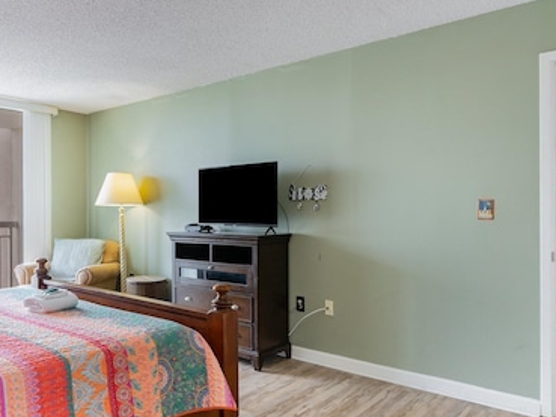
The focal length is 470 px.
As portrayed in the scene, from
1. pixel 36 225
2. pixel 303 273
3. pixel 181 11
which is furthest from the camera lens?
pixel 36 225

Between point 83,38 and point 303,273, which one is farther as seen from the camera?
point 303,273

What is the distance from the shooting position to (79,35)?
3090 mm

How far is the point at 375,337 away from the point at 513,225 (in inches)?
45.4

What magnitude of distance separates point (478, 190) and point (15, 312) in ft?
9.20

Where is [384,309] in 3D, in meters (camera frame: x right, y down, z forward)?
(0.73, 0.71, 3.36)

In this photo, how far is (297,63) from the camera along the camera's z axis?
3845 millimetres

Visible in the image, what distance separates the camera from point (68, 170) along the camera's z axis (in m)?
5.28

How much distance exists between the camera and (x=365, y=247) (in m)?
3.46

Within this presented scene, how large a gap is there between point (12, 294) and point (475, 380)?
2995mm

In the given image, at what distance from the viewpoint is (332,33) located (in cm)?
329

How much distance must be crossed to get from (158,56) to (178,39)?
0.39 metres

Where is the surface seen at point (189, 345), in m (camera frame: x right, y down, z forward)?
(-0.41, 0.63, 2.10)

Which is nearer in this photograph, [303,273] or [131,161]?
[303,273]

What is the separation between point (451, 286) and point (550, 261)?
1.84 feet

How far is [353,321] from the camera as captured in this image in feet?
11.4

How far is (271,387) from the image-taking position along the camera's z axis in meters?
3.11

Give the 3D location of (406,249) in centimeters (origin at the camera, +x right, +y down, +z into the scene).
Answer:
(85, 28, 330)

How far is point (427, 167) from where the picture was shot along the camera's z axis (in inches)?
128

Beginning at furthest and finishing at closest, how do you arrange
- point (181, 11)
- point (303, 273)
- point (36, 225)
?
point (36, 225), point (303, 273), point (181, 11)

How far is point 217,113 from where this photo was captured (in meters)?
4.32

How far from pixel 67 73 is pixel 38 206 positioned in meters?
1.78

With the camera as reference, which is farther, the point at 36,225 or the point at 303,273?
the point at 36,225
